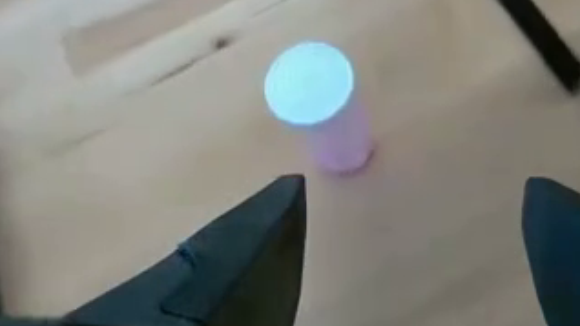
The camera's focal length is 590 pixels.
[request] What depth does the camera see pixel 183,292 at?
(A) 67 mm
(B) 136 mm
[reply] A
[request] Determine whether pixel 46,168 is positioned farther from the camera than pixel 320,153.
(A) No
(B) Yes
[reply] B
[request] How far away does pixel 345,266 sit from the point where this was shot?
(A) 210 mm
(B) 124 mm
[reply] A
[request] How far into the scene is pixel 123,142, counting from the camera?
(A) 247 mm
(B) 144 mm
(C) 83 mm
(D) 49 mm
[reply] A
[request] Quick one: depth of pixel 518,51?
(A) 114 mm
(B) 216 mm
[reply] B
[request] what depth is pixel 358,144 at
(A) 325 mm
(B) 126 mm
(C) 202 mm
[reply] C
